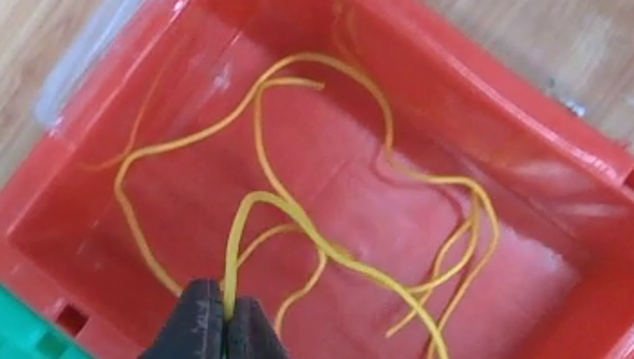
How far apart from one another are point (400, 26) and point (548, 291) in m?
0.121

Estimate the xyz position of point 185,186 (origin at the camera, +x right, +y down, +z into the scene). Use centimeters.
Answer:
(-4.6, 0.3, 26.6)

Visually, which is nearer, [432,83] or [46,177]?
[46,177]

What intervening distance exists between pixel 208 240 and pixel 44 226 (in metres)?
0.072

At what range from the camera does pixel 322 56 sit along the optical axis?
0.851 ft

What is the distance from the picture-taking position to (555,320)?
268 mm

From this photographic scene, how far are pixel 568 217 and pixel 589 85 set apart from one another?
0.055 metres

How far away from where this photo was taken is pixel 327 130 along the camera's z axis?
0.880 ft

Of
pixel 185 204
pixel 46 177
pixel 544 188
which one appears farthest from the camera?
pixel 185 204

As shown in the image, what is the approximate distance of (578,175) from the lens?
204 mm

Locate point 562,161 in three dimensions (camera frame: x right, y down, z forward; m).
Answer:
(0.060, -0.004, 0.200)

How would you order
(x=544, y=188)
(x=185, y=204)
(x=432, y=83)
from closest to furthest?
1. (x=432, y=83)
2. (x=544, y=188)
3. (x=185, y=204)

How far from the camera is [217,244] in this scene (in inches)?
10.47

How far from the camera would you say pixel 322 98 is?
0.268 m

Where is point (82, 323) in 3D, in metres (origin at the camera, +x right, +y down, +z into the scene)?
(-0.060, 0.037, 0.193)

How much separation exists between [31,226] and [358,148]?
0.379 ft

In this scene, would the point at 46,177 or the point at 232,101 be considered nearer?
the point at 46,177

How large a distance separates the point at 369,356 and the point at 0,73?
163mm

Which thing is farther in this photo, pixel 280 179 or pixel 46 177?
pixel 280 179

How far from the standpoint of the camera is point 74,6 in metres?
0.269

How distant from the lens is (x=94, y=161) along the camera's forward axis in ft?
0.682

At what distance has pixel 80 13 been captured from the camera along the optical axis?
0.883 feet

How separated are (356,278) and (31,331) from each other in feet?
0.379
